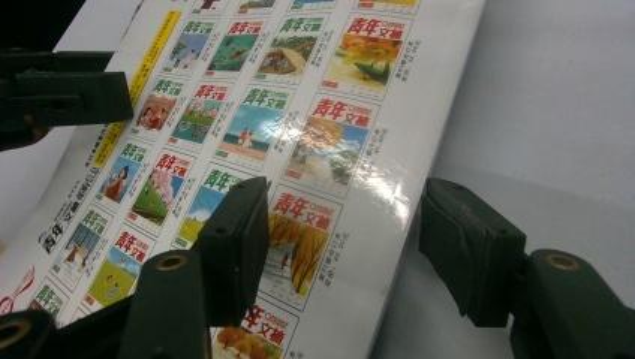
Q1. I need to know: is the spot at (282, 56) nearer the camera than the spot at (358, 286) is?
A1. No

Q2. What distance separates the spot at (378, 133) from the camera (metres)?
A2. 0.101 m

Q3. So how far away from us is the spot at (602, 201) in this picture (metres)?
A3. 0.103 m

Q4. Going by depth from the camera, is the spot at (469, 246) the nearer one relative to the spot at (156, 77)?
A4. Yes

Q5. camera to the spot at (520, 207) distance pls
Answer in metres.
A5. 0.112 m

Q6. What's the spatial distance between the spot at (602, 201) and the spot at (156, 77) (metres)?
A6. 0.207 m

